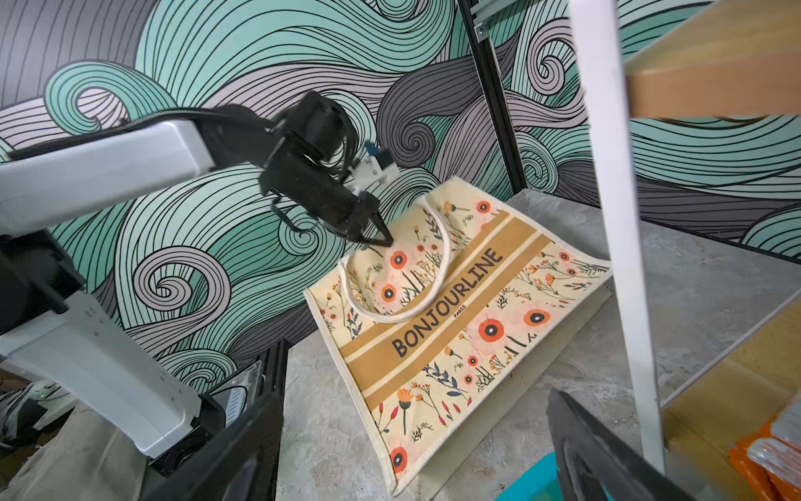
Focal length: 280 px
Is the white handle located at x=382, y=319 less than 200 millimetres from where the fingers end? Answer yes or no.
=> no
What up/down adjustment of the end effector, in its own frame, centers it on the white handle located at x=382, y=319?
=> down: 200 millimetres
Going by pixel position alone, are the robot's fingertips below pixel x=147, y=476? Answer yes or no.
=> no
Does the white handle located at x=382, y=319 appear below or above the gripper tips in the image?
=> above
